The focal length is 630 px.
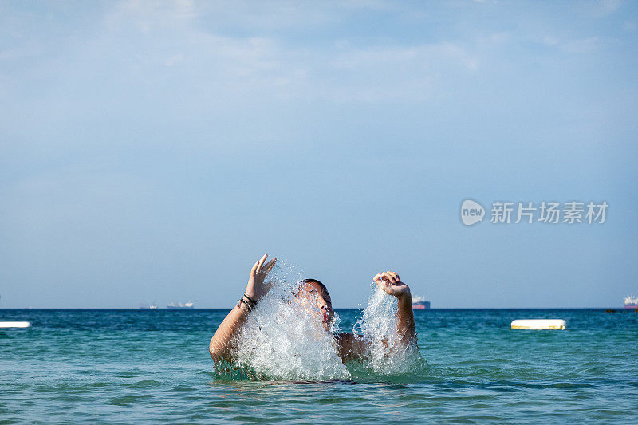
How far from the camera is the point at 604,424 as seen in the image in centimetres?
543

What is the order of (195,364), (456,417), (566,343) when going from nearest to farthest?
(456,417) → (195,364) → (566,343)

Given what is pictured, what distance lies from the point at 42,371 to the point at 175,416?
5.25 meters

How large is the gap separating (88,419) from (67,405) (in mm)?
911

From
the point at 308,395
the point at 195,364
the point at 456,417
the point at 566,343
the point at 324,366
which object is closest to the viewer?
the point at 456,417

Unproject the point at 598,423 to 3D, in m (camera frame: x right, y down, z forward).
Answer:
(2.43, 1.83, 5.51)

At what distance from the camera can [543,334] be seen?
88.7 feet

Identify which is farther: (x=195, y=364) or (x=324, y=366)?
(x=195, y=364)

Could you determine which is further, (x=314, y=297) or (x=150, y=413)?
(x=314, y=297)

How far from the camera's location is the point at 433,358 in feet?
44.3

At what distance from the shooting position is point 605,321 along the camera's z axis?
184 feet

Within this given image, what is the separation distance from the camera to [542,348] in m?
16.7

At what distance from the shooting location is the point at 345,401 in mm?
6398

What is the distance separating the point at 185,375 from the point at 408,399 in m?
3.94

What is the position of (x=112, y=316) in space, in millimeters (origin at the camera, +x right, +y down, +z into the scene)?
(-25588, 12967, 78688)

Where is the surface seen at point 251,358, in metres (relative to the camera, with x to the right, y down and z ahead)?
(-0.84, 1.82, 7.93)

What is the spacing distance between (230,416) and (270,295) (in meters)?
1.99

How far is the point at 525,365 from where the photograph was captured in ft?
36.6

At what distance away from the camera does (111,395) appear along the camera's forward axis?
283 inches

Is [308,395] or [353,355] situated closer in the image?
[308,395]

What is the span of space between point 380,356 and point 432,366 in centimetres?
321

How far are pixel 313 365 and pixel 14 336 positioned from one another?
757 inches

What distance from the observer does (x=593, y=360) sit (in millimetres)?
12297
